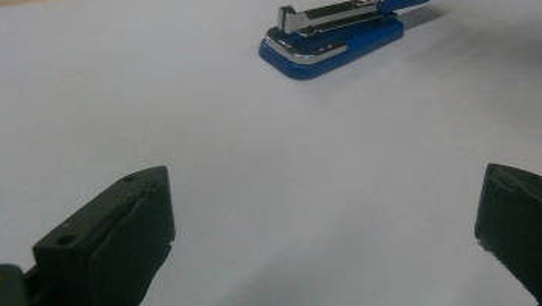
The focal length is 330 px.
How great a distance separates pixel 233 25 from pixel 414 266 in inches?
9.80

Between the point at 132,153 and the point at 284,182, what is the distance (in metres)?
0.086

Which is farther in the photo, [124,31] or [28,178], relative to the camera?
[124,31]

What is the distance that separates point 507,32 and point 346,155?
0.258 metres

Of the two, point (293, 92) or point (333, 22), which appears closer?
point (293, 92)

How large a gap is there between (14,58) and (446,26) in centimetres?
36.9

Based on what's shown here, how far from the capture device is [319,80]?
0.245m

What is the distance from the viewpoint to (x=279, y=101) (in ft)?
0.742

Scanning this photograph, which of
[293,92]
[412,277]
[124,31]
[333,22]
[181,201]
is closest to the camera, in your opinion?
[412,277]

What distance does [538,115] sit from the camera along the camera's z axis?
22.6cm

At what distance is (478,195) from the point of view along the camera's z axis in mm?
174

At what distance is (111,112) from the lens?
213 millimetres

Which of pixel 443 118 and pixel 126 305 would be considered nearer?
pixel 126 305

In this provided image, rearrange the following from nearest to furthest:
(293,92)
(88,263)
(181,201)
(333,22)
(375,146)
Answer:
(88,263) < (181,201) < (375,146) < (293,92) < (333,22)

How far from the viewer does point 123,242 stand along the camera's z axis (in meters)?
0.070

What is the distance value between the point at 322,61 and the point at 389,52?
0.074m

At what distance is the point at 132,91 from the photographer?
0.229 meters

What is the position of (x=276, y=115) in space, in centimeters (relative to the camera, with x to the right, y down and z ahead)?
(0.4, -2.4, 21.6)

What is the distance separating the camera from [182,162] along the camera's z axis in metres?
0.185

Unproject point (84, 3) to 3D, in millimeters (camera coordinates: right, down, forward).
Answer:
(-172, -138, 319)

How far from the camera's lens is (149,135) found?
200 millimetres

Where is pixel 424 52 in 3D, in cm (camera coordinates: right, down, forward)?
(13.3, -8.7, 28.0)
